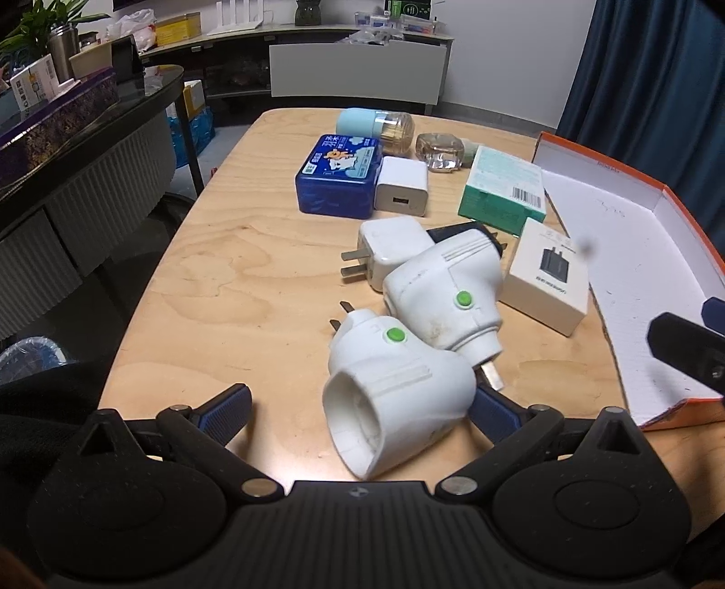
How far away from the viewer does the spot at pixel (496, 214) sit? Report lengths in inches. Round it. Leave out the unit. 9
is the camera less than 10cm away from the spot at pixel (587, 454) Yes
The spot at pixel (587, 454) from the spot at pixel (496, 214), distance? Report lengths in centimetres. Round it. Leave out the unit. 21
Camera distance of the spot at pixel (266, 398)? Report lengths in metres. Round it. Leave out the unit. 0.15
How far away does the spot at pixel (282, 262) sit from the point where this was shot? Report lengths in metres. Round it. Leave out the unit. 0.21
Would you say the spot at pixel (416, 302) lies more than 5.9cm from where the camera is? Yes
